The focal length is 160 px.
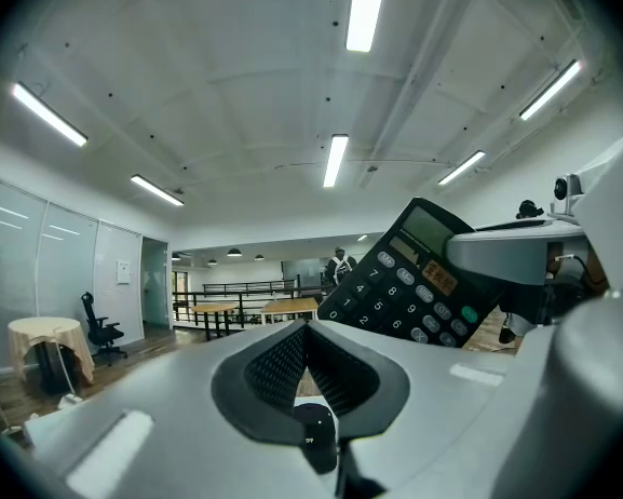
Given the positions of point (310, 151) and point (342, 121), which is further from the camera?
point (310, 151)

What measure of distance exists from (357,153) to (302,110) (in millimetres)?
1449

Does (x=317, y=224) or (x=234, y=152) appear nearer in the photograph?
(x=234, y=152)

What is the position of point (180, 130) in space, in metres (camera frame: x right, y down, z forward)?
(-2.116, -1.919, 1.794)

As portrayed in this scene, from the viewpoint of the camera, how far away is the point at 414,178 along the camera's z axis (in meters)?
3.65

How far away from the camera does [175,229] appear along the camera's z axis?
3.68 m

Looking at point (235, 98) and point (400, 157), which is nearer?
point (235, 98)

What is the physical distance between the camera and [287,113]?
198.6 cm

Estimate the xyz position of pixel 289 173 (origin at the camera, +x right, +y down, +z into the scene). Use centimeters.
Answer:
(-47.7, -170.2, 338.7)

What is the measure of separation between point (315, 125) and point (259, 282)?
4815mm

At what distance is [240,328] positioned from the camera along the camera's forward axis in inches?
136.55

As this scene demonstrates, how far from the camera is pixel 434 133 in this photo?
2.15 meters

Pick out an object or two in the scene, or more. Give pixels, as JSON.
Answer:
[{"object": "calculator", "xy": [415, 281]}]

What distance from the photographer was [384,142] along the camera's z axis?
2.49m

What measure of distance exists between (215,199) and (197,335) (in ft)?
11.17

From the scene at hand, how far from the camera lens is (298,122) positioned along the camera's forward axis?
2.17 meters

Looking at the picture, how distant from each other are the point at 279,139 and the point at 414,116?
231.2cm

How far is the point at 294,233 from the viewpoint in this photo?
385.4cm
